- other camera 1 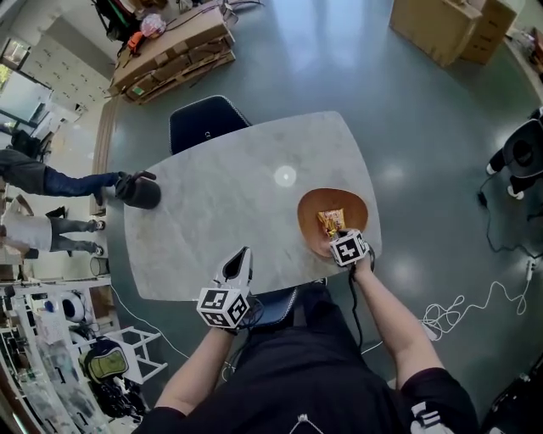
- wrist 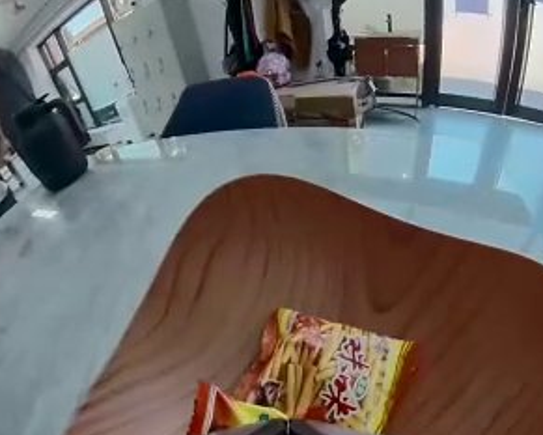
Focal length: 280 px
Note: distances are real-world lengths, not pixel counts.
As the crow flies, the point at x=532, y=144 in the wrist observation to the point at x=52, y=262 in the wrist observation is 2.97 m.
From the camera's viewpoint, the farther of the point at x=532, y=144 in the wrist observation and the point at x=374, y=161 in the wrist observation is the point at x=532, y=144 in the wrist observation.
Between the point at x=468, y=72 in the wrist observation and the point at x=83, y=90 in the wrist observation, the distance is 6.17 m.
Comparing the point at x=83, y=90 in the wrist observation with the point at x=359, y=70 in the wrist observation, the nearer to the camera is the point at x=359, y=70 in the wrist observation.
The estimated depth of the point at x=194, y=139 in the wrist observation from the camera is 0.64 m.
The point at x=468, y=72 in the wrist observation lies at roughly 2.33 m from the camera.
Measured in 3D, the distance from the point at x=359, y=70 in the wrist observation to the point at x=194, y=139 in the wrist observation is 2.37 m.
